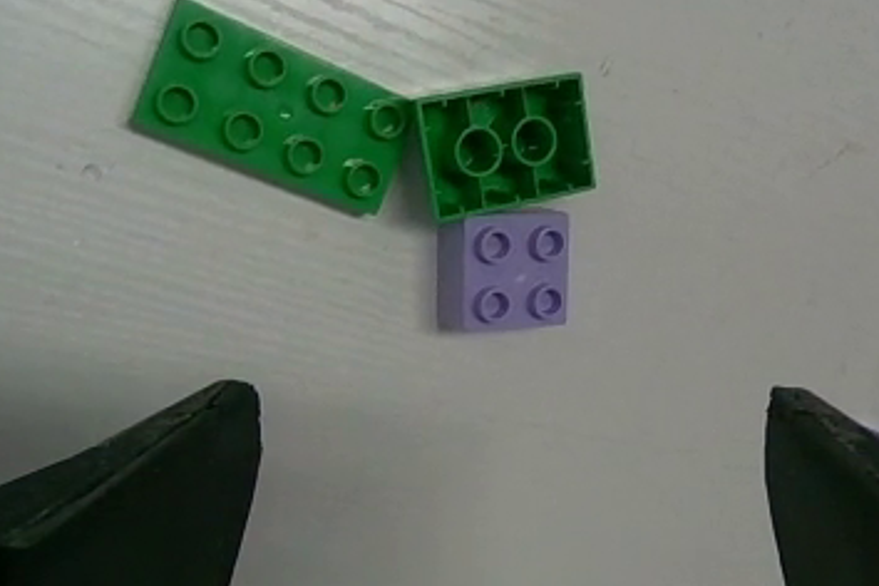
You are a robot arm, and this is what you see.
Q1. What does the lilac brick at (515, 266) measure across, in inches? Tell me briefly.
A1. The width across the lilac brick at (515, 266) works out to 1.4 inches.

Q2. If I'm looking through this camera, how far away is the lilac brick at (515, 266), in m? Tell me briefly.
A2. Along the camera's viewing axis, the lilac brick at (515, 266) is 0.262 meters out.

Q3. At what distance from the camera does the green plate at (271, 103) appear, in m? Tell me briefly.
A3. The green plate at (271, 103) lies at roughly 0.236 meters from the camera.

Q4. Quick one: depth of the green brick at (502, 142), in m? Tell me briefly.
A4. The estimated depth of the green brick at (502, 142) from the camera is 0.256 meters.

